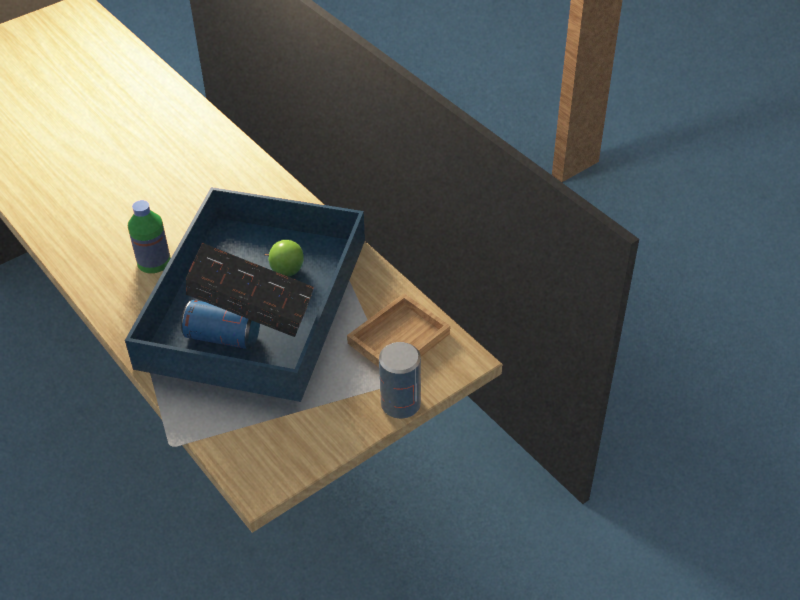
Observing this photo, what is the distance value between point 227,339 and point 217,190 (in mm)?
352

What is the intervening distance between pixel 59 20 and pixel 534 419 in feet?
4.789

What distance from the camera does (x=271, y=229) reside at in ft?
7.031

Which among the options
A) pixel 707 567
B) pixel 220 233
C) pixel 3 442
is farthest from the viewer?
pixel 3 442

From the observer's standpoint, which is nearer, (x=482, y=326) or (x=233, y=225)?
(x=233, y=225)

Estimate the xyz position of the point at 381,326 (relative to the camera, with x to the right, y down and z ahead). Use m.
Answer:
(-0.032, 0.046, 1.965)

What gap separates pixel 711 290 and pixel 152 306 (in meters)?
1.625

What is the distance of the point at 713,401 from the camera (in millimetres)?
2707

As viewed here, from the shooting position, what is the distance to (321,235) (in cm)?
213.0

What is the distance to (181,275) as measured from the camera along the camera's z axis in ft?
6.673

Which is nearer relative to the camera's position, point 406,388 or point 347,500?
point 406,388

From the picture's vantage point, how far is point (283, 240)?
203.2 centimetres

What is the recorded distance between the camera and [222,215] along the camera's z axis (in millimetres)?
2159

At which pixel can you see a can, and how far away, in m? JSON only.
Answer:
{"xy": [218, 325], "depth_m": 1.895}

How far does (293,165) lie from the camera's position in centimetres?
293.3

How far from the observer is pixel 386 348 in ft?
5.813

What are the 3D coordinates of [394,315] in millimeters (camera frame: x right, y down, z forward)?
(-10, 27, 1983)

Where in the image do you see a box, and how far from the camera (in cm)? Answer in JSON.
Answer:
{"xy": [248, 289], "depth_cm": 183.0}

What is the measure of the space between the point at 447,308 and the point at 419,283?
0.342ft
